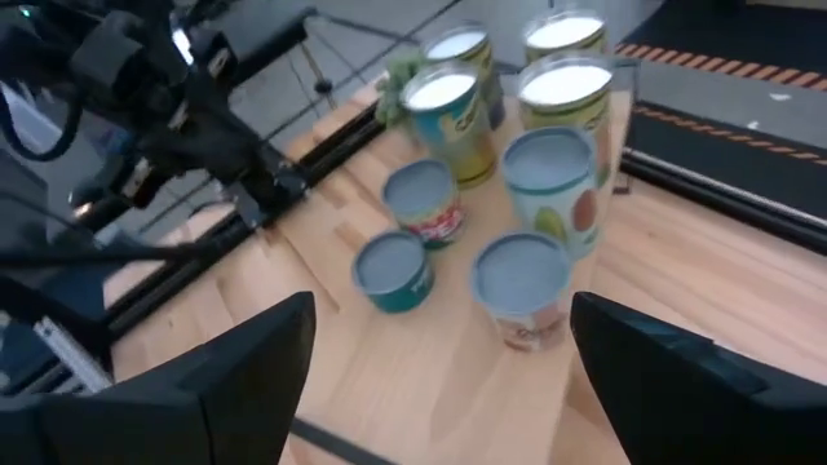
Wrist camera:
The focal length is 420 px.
Q: Where is the grey-topped can at x=549, y=155 vertically relative to where my hand is pointing, in the wrist camera image?
A: up: 0.5 cm
Q: The grey-topped can at x=549, y=155: how far in front of the fingers, along the direction the hand points?
A: approx. 19.9 cm
Q: How far ahead of your fingertips is the grey round lid at x=389, y=260, counting only the way the gripper faces?
A: approx. 22.9 cm
Q: Do I correct left or right to get aligned with the grey-topped can at x=549, y=155?
A: right
Q: Which direction and how far sideways to align the fingertips with the grey round lid at x=389, y=260?
A: left: 2.8 cm
